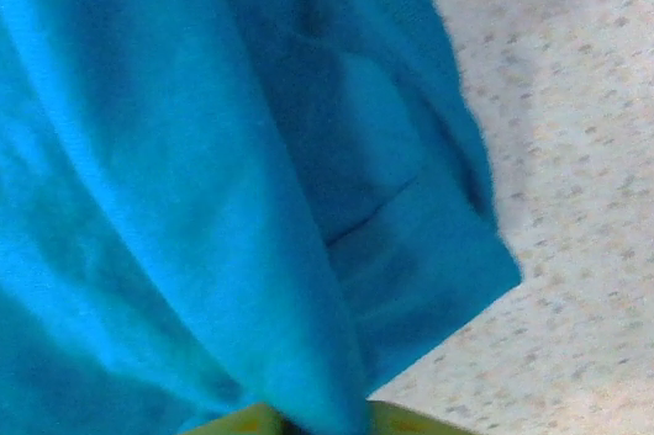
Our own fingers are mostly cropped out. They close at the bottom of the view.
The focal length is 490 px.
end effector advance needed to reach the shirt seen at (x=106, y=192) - 3.2 cm
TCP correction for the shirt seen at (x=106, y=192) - left 4.8 cm, up 3.6 cm
